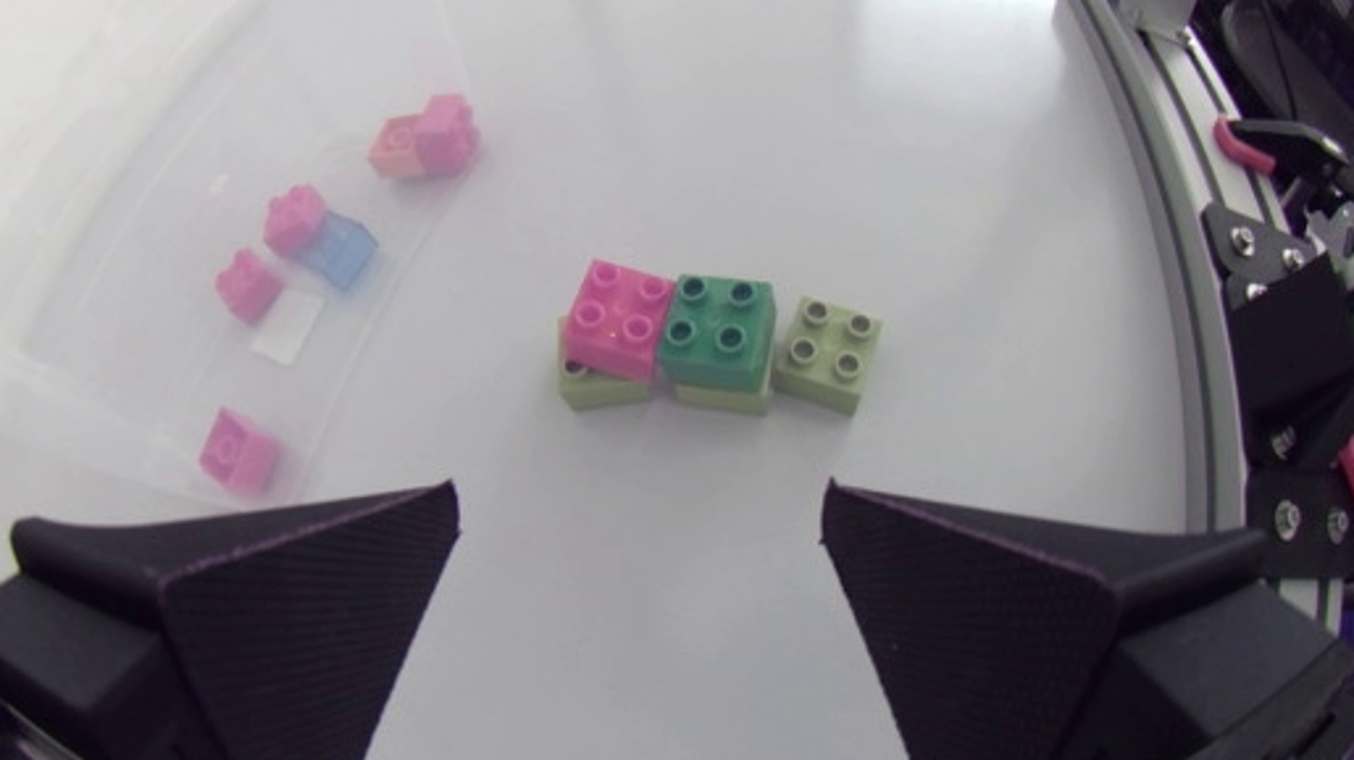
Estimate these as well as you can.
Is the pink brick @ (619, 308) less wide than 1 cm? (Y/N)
N
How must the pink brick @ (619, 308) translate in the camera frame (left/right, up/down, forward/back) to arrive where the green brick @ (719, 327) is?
3.1 cm to the right, 0.6 cm down and 1.4 cm back
